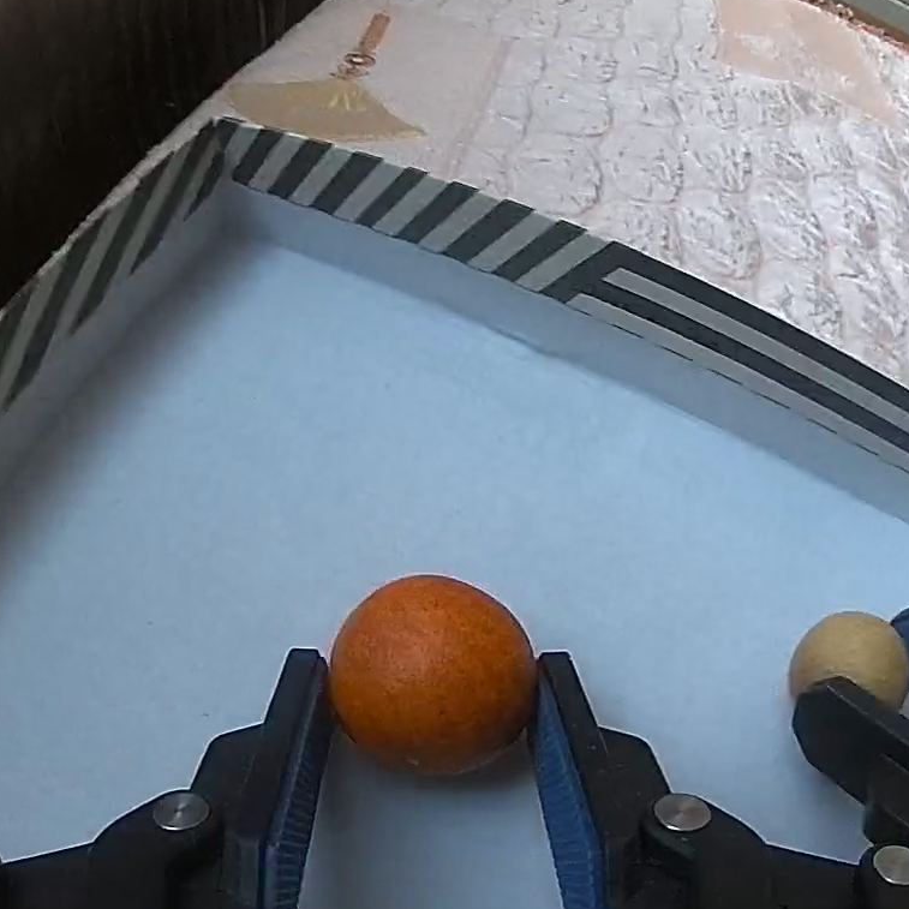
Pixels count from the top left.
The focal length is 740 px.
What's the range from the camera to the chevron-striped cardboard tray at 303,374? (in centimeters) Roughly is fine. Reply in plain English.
The chevron-striped cardboard tray at 303,374 has a depth from the camera of 16 centimeters.

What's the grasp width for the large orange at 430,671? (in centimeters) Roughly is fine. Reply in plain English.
The width across the large orange at 430,671 works out to 3 centimeters.

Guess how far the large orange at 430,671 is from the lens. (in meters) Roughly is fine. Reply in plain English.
The large orange at 430,671 is at a depth of 0.10 meters.

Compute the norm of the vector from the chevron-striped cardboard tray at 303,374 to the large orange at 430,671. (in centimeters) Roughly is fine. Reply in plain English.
The distance separating the chevron-striped cardboard tray at 303,374 and the large orange at 430,671 is roughly 9 centimeters.

